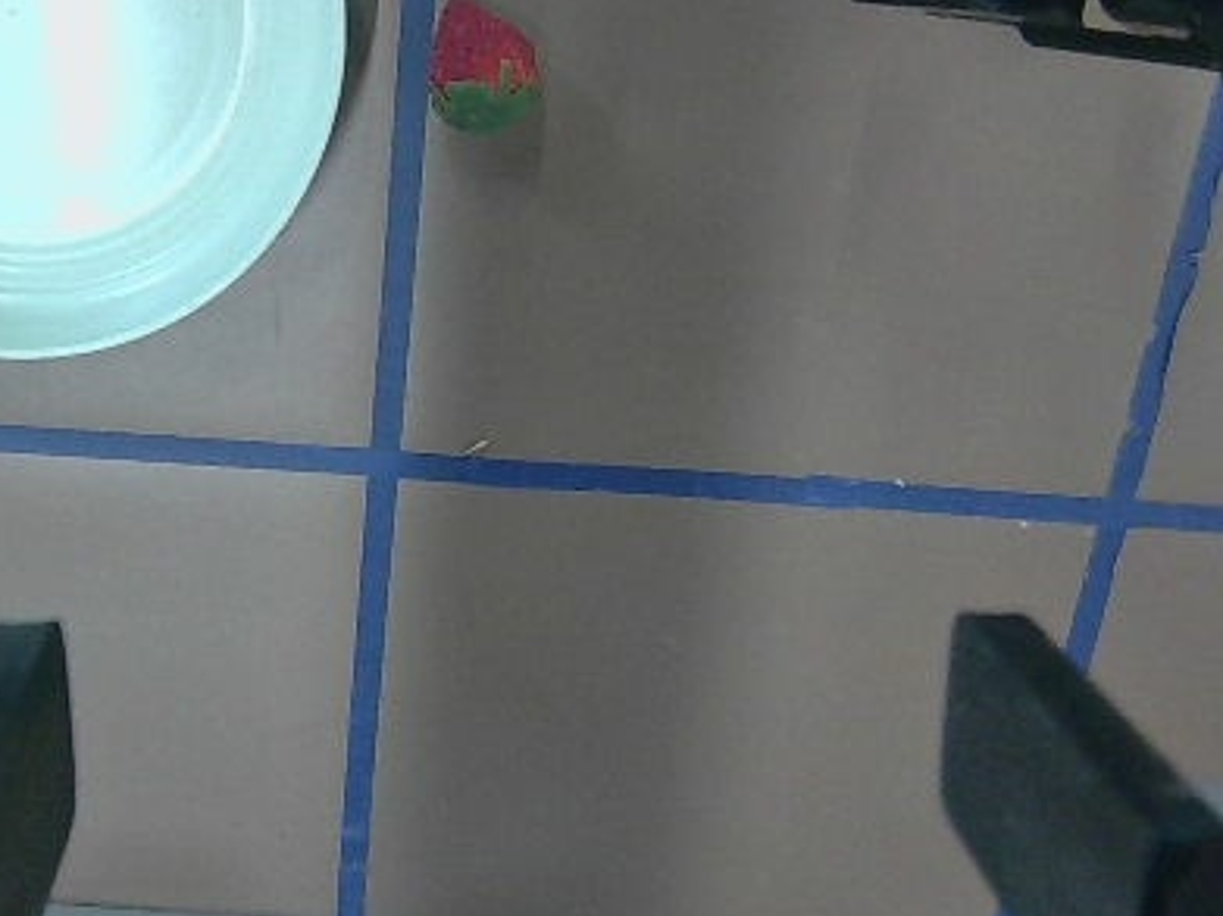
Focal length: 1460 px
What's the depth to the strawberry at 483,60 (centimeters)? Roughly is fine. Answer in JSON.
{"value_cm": 40}
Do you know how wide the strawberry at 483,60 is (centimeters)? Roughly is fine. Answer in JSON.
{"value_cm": 3}
